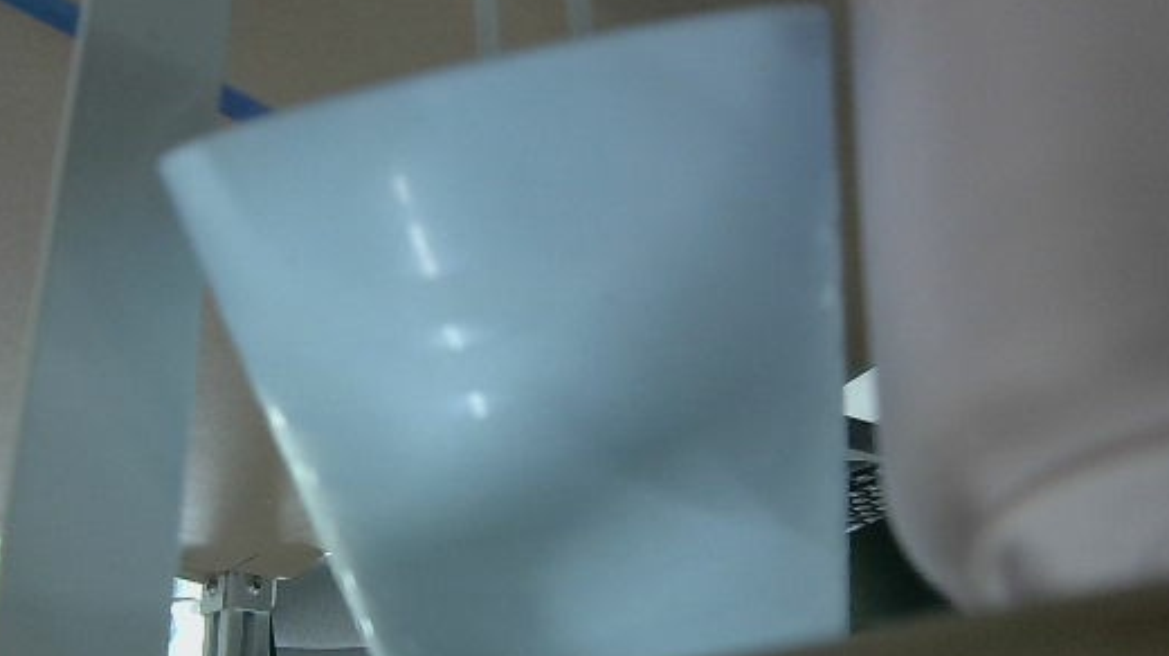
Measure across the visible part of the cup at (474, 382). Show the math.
Physical size ≈ 6.0 cm
Opposite edges: (271, 420), (839, 314)
Size in the image = √((839 - 271)² + (420 - 314)²) = 578 px
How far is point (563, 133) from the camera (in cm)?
8.4
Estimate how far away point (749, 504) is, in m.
0.11
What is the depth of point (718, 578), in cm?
10.8
